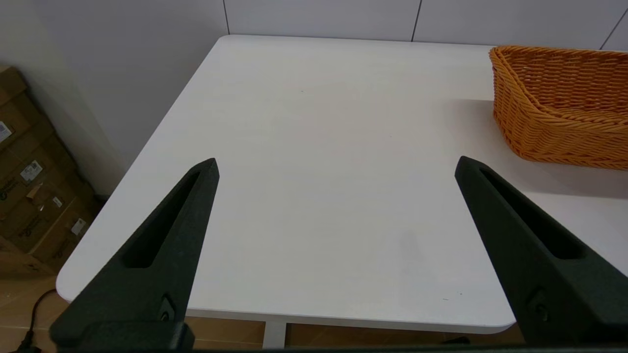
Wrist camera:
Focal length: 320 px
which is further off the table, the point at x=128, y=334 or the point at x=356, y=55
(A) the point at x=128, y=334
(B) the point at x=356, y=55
(A) the point at x=128, y=334
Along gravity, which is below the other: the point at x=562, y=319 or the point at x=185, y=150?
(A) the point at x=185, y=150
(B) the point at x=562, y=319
(A) the point at x=185, y=150
